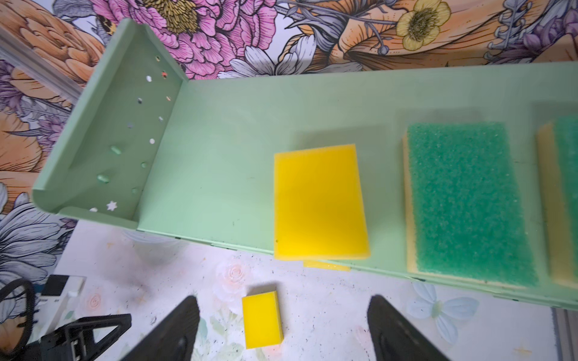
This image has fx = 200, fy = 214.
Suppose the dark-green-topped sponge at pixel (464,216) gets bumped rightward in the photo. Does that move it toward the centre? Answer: no
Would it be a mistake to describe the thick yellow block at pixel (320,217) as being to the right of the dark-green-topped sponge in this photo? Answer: yes
